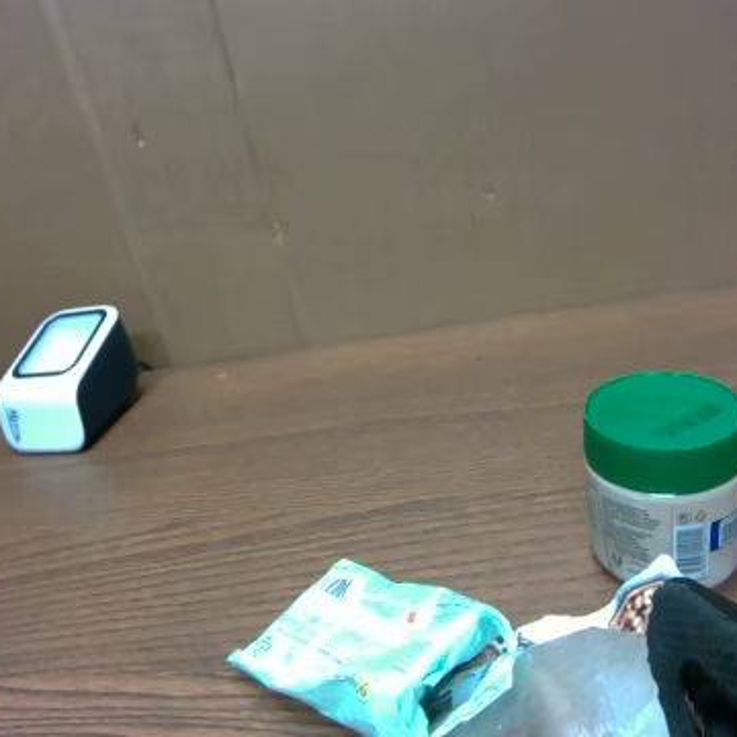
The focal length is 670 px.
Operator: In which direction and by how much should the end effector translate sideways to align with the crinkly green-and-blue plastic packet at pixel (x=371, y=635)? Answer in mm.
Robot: Right 16 mm.
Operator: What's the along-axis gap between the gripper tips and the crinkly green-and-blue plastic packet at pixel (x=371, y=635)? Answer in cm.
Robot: ~14.0 cm.
